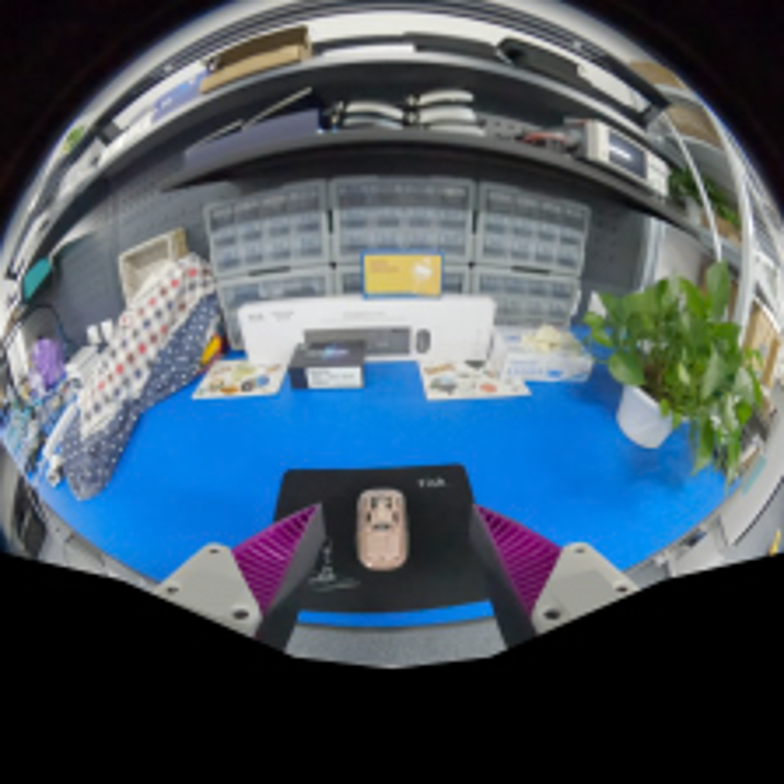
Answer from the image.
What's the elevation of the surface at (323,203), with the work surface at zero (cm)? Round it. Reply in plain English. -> Relative to the work surface, the height of the surface at (323,203) is 34 cm.
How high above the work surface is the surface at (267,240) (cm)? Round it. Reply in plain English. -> The surface at (267,240) is 28 cm above the work surface.
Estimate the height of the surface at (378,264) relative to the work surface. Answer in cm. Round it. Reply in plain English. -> Relative to the work surface, the height of the surface at (378,264) is 22 cm.
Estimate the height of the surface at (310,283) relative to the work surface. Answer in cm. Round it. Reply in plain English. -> Measured up from the work surface, the surface at (310,283) is at 17 cm.
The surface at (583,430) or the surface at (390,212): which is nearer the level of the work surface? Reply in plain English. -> The one that's lower is the surface at (583,430).
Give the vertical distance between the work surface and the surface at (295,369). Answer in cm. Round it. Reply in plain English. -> Relative to the work surface, the height of the surface at (295,369) is 5 cm.
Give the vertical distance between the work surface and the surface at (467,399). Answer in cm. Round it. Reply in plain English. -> Measured up from the work surface, the surface at (467,399) is at 0 cm.
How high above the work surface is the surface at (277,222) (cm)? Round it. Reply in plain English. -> The surface at (277,222) is 31 cm above the work surface.
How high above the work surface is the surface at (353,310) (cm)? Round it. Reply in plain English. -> Measured up from the work surface, the surface at (353,310) is at 12 cm.
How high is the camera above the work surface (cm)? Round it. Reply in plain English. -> The camera is 34 cm above the work surface.
